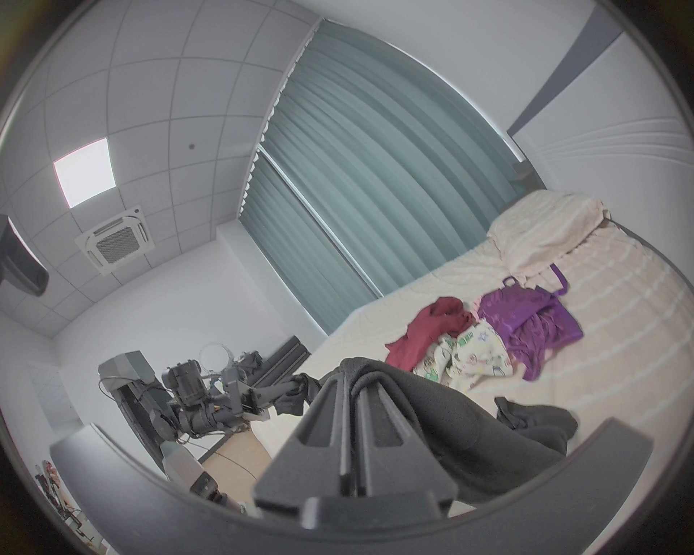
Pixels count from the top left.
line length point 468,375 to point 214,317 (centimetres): 334.0
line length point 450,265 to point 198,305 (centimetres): 343.9
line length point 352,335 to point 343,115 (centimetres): 192.8
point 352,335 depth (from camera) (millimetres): 1366
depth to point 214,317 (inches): 102.8
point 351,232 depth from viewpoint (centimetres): 197.9
